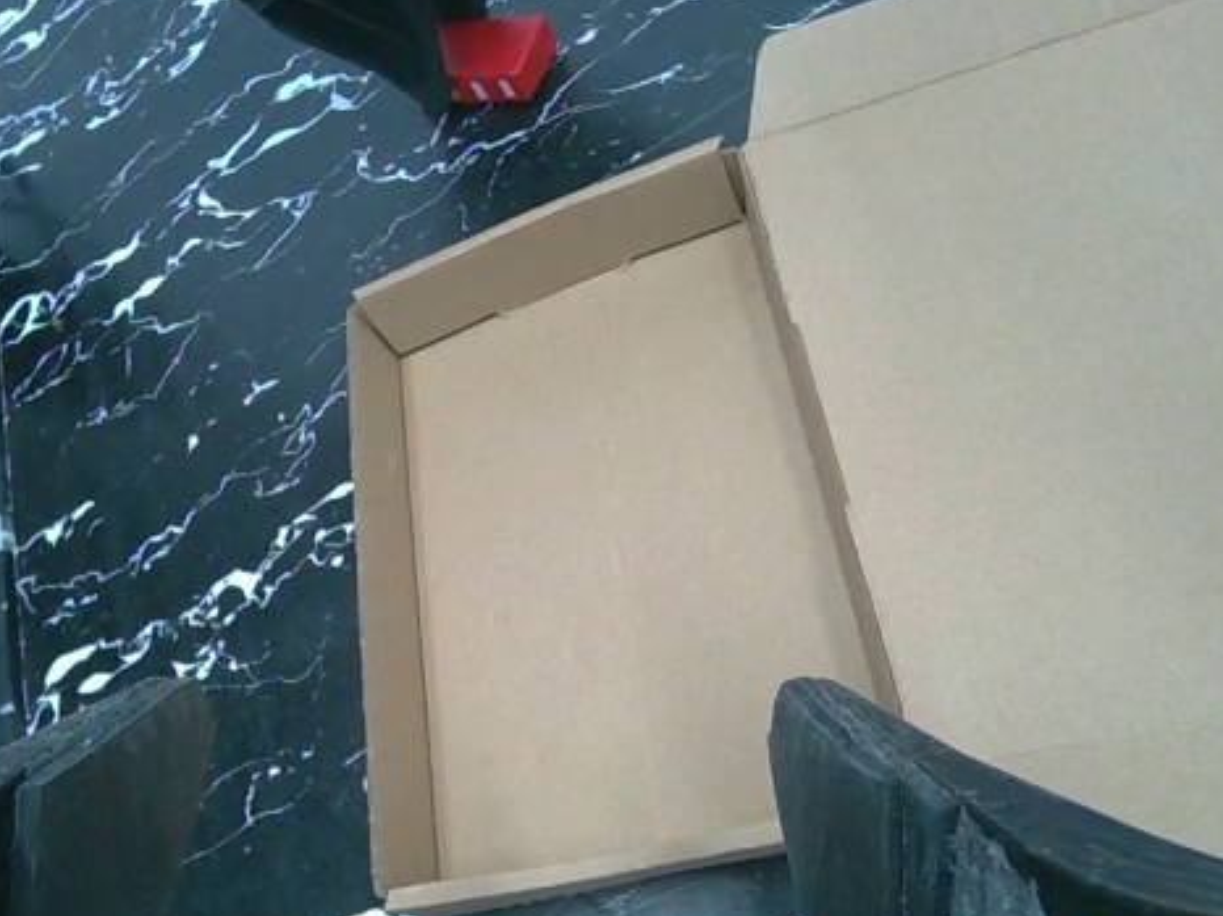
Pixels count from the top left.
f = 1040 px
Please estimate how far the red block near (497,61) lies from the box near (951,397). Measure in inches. 9.2 inches.
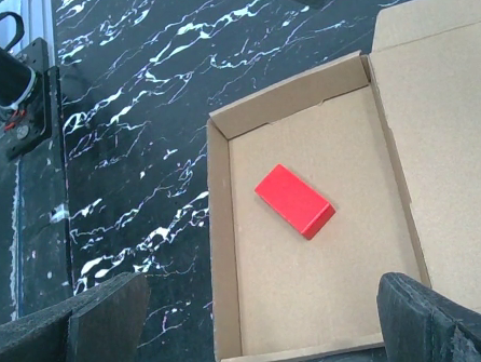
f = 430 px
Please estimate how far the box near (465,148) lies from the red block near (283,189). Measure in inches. 4.9 inches.
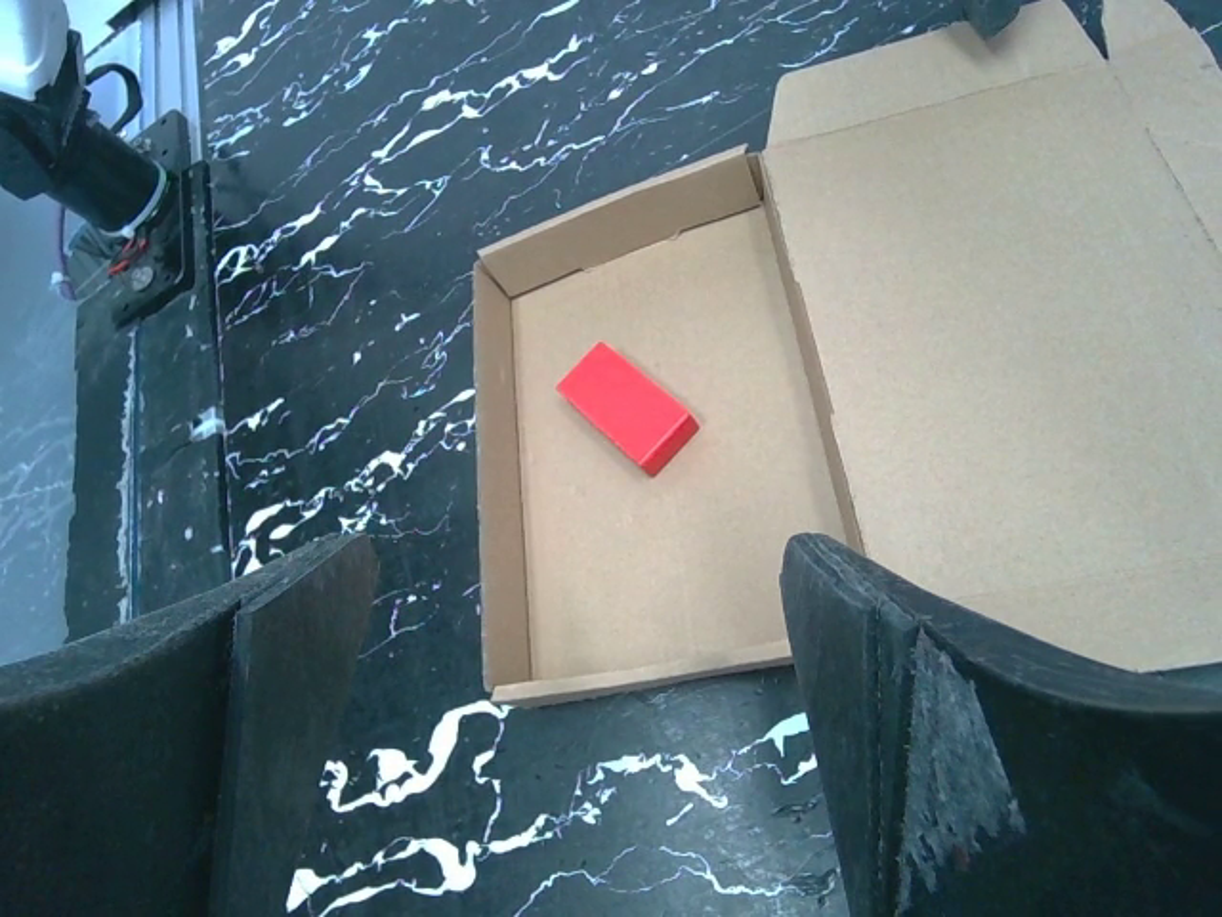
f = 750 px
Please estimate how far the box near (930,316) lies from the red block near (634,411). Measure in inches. 4.5 inches.
